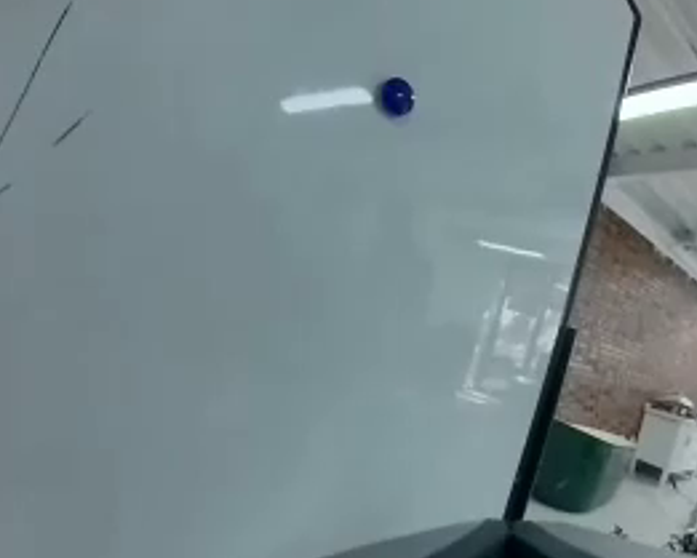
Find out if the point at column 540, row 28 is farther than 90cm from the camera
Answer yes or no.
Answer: No
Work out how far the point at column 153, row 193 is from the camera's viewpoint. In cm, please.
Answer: 26.2cm
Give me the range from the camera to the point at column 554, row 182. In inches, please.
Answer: 18.3in
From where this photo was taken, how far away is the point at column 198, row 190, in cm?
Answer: 27.6cm
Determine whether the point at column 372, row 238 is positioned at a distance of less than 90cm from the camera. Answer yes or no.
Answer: Yes
